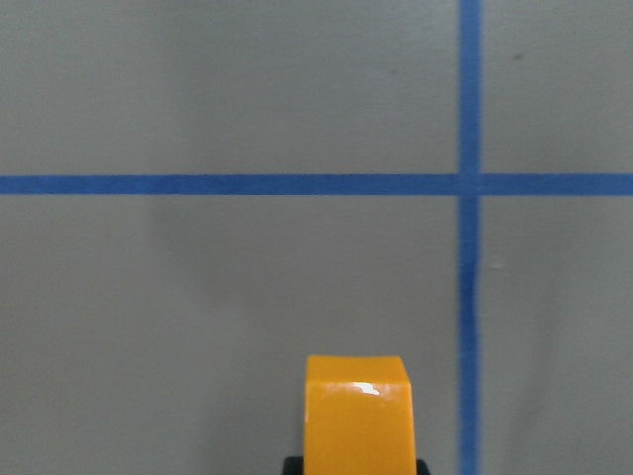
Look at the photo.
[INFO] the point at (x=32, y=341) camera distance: 239 mm.
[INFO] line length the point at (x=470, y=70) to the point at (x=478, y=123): 24 mm.
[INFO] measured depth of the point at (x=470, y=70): 209 mm.
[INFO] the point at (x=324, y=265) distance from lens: 220 mm.
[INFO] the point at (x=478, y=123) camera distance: 209 mm.
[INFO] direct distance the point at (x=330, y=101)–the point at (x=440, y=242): 84 mm.
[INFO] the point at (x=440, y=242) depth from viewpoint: 214 mm.
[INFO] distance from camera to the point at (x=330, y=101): 216 mm.
